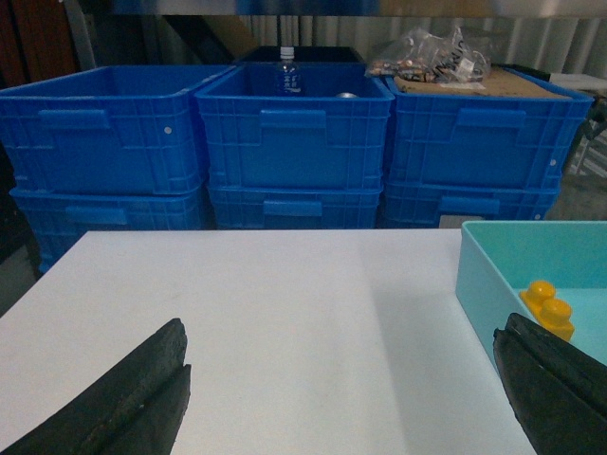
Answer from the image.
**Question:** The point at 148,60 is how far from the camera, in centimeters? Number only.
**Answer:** 119.3

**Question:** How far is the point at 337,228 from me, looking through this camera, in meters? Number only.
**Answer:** 0.712

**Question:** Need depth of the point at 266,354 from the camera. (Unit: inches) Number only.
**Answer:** 16.2

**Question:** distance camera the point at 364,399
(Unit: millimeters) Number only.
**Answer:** 364

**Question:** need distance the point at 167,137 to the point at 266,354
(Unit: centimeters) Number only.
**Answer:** 37.3

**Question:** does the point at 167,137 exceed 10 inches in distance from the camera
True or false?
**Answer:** true

